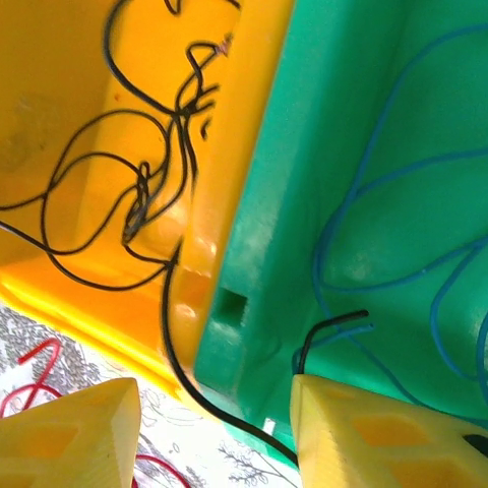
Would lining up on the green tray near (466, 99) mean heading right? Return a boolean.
true

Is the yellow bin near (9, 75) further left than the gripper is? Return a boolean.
true

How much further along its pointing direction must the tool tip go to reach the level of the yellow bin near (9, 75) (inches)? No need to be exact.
approximately 3 inches

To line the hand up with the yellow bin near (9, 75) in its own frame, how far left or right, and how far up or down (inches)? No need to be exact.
left: 3 inches; up: 3 inches

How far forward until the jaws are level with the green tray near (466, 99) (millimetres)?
approximately 62 millimetres

